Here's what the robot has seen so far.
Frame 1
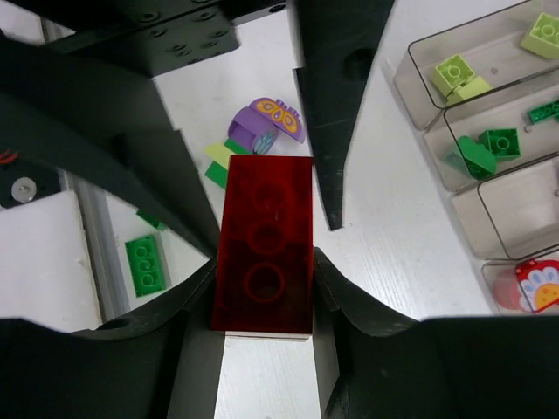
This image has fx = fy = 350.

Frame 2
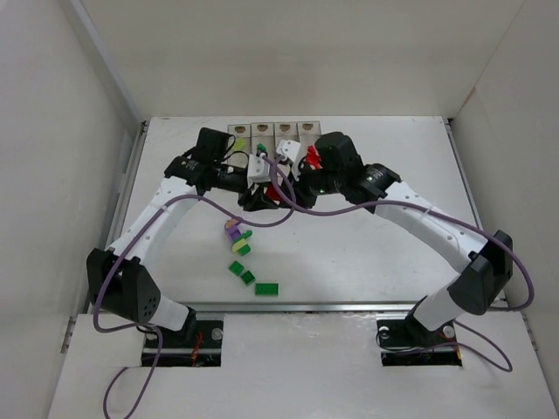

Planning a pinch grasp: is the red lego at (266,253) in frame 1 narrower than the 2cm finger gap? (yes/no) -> No.
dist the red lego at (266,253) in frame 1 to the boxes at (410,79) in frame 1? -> roughly 32.5cm
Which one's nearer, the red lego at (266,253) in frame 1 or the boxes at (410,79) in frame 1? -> That's the red lego.
